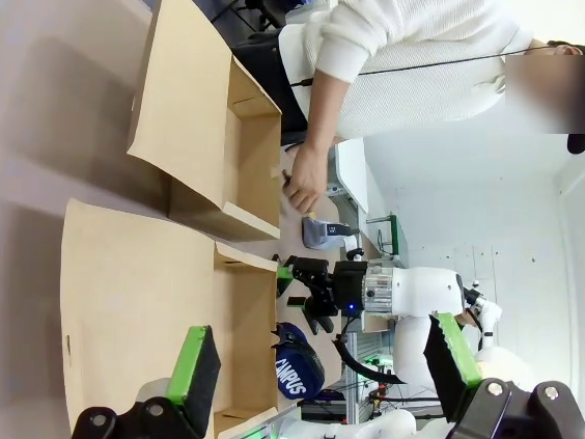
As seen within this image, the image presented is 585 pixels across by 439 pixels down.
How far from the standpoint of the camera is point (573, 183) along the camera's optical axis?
2.95 m

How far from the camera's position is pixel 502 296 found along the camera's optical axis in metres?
3.15

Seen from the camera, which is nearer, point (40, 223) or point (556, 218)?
point (40, 223)

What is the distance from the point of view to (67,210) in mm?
254

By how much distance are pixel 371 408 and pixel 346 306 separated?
1885 millimetres

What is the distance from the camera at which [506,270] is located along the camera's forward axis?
322.5 centimetres

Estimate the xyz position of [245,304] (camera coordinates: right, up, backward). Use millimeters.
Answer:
(-79, -142, -614)

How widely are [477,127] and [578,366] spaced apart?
2.39 meters

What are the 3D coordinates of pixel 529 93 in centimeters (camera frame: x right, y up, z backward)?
(50.4, 27.4, -66.3)

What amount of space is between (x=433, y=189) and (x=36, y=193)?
3.92 meters

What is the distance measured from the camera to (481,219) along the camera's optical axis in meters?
3.49

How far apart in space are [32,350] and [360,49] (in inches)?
28.65

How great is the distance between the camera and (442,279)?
0.62 meters

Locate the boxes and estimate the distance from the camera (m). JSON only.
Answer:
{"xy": [139, 291], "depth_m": 0.315}

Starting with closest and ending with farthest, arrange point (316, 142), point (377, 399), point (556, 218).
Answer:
point (316, 142), point (377, 399), point (556, 218)

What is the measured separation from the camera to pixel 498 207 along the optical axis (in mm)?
3464

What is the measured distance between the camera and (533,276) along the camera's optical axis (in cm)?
308.6

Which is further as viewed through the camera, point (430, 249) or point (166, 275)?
point (430, 249)
